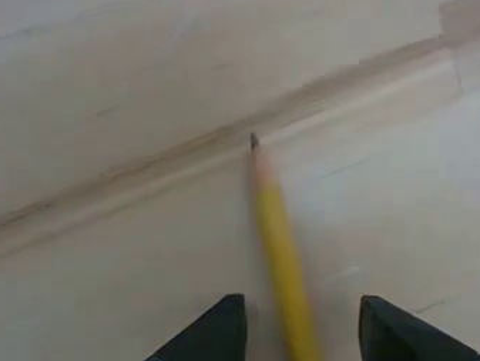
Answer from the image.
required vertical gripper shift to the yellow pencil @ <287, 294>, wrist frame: 1.1 centimetres up
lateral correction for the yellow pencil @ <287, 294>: 0.4 centimetres left
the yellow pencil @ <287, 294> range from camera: 9.6 centimetres
